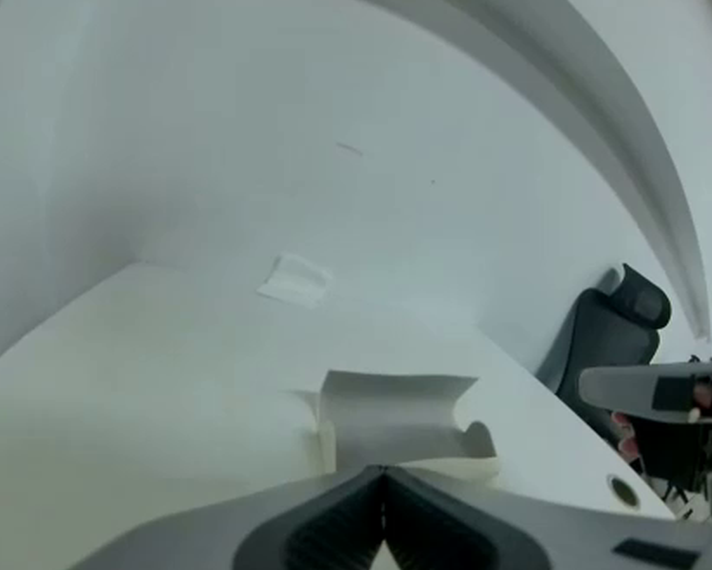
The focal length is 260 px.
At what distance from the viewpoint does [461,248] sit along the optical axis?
1.843 feet

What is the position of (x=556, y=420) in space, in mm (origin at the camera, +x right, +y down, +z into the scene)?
(317, 203, 302)

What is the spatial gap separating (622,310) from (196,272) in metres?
1.262

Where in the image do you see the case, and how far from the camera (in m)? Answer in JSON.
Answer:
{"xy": [399, 416], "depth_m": 0.229}

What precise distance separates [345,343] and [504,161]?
51.8cm

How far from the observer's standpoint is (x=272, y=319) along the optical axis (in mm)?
379

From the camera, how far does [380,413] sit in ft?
0.740

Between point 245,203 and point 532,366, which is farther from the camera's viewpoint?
point 532,366

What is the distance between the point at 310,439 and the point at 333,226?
0.385 meters

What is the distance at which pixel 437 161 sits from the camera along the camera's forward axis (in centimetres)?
49.4

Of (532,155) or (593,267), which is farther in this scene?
(593,267)

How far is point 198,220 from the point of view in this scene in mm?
443

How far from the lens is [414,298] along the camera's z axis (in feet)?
1.901

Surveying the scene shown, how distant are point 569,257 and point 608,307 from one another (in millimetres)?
296

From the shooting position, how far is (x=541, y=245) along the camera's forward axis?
601mm

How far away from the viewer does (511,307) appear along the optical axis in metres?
0.646

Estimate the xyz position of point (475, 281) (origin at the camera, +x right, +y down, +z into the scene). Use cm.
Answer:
(28.8, -1.5, 59.7)

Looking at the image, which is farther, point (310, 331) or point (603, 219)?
point (603, 219)
